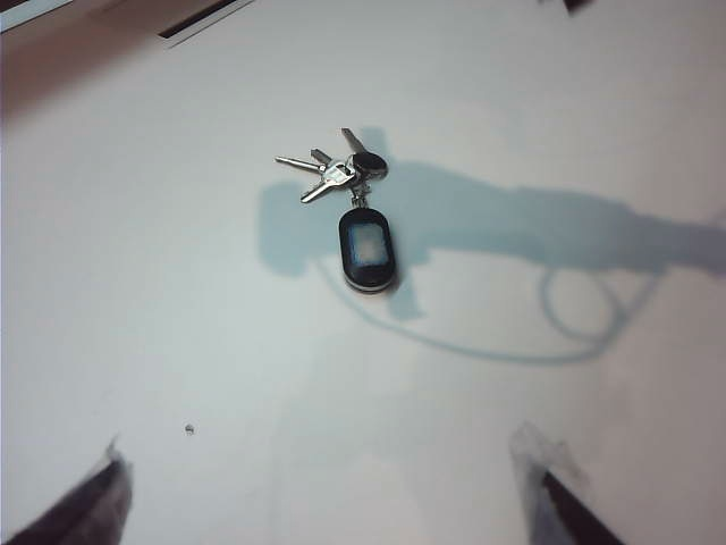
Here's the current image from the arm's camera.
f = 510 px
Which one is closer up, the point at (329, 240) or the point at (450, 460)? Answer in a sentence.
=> Out of the point at (329, 240) and the point at (450, 460), closest to the camera is the point at (450, 460).
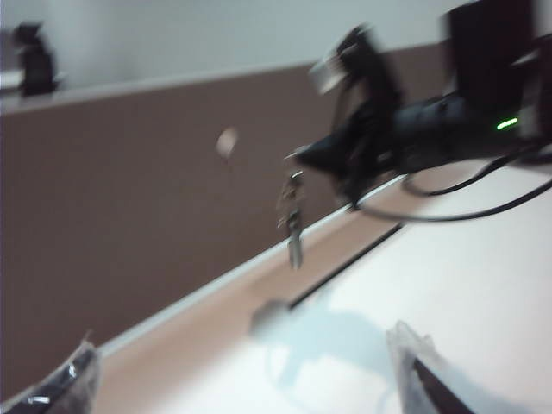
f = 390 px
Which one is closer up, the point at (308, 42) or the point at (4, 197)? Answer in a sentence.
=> Out of the point at (308, 42) and the point at (4, 197), closest to the camera is the point at (4, 197).
